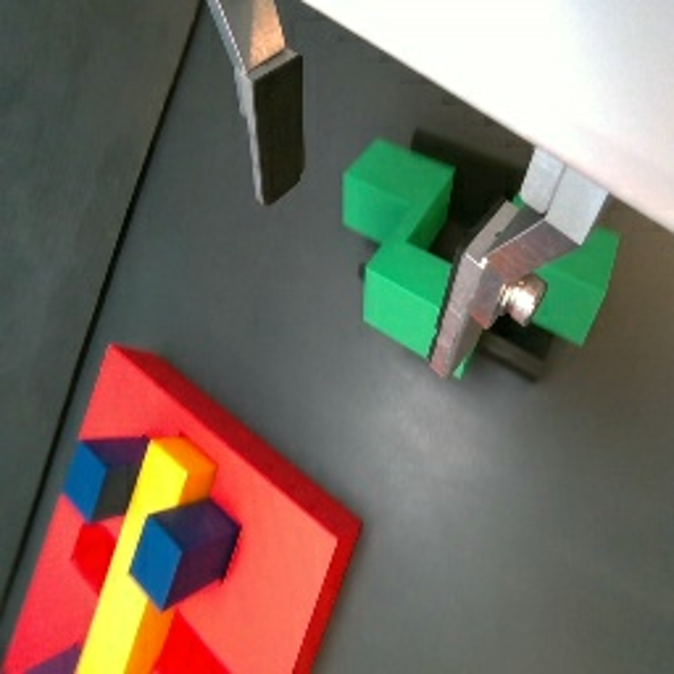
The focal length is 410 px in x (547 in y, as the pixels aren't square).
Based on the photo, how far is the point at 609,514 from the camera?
0.247 meters

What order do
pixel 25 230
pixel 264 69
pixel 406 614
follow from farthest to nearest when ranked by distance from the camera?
pixel 25 230 → pixel 406 614 → pixel 264 69

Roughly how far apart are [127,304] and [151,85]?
0.545 ft

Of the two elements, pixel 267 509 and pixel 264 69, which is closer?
pixel 264 69

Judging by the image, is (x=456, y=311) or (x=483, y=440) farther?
(x=483, y=440)

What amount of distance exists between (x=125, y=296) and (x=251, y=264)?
5.93 inches

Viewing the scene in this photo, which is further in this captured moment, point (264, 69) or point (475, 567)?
point (475, 567)

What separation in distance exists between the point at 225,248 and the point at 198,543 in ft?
0.669

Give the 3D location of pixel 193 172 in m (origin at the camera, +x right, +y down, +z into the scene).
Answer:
(-0.133, -0.123, 0.401)

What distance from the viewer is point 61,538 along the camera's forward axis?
13.42 inches

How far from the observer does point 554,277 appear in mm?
221

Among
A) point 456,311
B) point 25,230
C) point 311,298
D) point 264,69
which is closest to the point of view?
point 456,311

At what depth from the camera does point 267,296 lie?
355 millimetres

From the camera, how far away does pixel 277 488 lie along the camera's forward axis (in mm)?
275

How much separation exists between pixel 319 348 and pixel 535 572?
18.8cm

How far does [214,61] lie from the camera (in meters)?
0.407

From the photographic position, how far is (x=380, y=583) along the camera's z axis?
29.3cm

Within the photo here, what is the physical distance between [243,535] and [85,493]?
0.337 feet

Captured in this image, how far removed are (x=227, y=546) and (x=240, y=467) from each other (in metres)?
0.039

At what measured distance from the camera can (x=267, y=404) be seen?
343 millimetres

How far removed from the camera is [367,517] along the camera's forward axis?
30.2cm

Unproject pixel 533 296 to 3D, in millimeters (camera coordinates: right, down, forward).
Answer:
(56, -9, 113)

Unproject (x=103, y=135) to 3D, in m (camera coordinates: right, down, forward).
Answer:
(-0.221, -0.150, 0.401)
